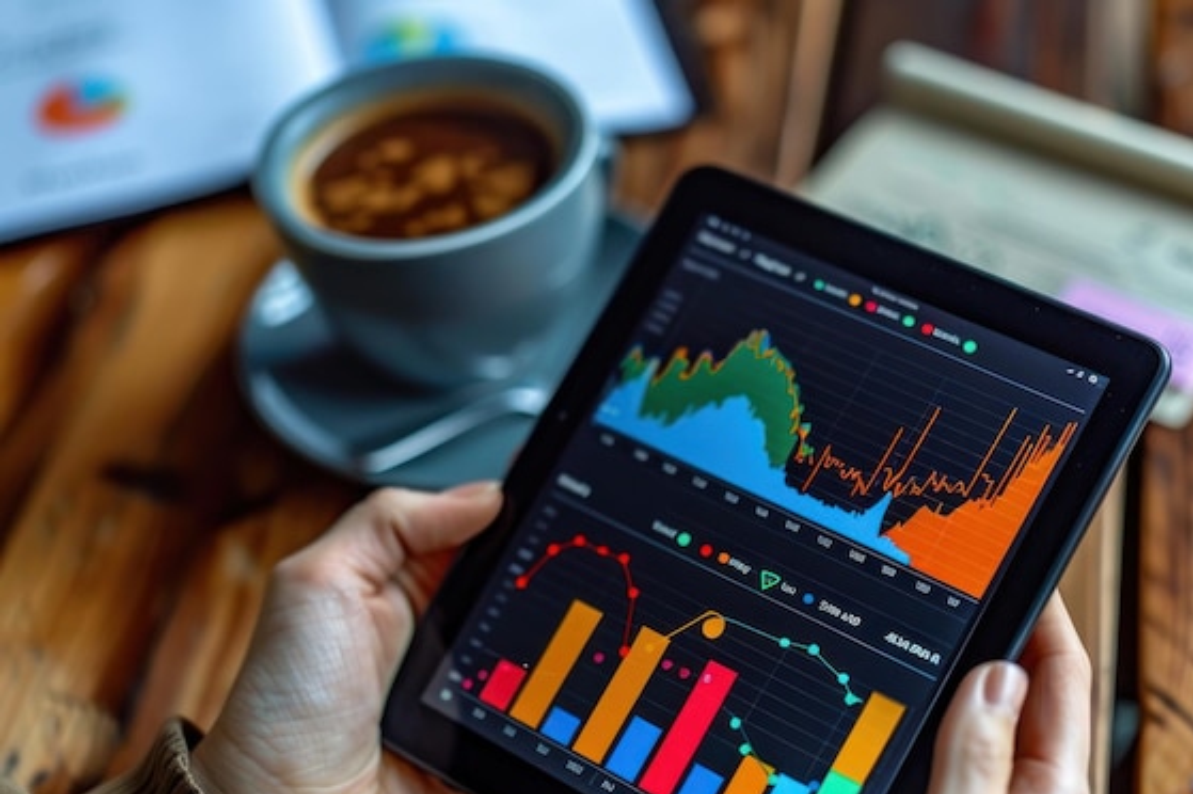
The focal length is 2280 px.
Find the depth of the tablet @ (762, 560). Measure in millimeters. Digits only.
654

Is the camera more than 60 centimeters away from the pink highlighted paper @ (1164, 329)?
yes

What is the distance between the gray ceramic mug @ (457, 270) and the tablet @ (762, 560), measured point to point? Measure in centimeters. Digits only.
15.1

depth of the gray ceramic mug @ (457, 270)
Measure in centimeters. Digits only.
72.9

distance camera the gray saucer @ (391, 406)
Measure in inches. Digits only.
30.8

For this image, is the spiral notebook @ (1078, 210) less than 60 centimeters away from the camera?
no

